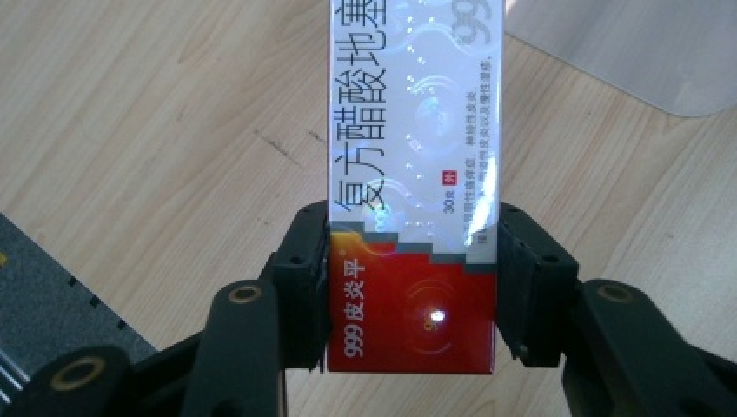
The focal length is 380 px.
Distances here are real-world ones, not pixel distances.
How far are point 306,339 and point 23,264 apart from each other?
1.40 metres

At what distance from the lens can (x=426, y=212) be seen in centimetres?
8.5

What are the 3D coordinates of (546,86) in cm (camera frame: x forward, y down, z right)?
(22.1, -7.2, 10.6)

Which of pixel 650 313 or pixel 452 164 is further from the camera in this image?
pixel 452 164

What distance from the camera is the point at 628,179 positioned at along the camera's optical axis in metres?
0.21

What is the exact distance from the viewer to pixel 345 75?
84mm

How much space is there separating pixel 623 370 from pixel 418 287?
0.04 m

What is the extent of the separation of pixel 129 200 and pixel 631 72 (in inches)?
12.67

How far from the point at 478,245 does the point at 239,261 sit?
0.18 meters

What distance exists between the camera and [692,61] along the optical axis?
0.682ft

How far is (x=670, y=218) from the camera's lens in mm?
200

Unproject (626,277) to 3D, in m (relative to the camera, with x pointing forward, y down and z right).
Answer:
(0.200, 0.037, 0.139)

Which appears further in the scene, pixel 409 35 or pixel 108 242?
pixel 108 242

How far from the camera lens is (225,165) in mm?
245

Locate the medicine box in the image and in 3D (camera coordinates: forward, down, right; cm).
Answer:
(414, 200), at (8.5, -0.2, 1.1)

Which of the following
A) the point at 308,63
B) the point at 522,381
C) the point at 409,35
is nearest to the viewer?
the point at 409,35

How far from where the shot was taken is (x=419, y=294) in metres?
0.09

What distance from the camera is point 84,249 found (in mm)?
251
